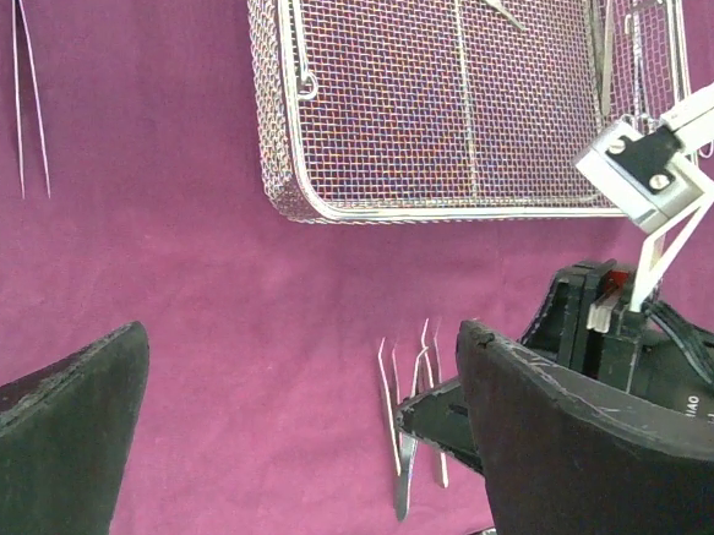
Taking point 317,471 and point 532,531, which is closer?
point 532,531

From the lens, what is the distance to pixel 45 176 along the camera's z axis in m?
0.261

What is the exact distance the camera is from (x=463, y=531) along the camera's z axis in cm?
38.3

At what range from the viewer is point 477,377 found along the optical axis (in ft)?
0.442

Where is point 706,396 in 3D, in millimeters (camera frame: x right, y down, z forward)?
(119, 44, 192)

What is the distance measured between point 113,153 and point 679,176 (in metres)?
0.262

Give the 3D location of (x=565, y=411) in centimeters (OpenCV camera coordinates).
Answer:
(3.4, 2.4, 9.0)

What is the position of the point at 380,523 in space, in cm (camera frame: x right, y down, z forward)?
(1.4, 17.0, 34.9)

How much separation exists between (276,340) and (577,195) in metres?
0.295

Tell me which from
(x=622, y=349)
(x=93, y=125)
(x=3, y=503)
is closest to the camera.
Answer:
(x=3, y=503)

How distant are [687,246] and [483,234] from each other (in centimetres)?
25.8

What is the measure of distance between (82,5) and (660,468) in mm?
327

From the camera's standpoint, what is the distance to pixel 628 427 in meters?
0.078

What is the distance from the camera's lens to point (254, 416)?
0.311 metres

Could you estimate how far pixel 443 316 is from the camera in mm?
386

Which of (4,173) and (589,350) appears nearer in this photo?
(589,350)

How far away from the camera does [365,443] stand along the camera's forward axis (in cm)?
34.8

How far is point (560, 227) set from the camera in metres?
0.452

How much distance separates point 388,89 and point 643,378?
0.255 m

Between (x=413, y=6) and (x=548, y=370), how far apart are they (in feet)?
1.152

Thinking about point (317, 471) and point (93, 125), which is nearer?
point (93, 125)

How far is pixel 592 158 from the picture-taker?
202 mm

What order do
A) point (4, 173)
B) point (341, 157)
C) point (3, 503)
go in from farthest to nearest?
point (341, 157), point (4, 173), point (3, 503)
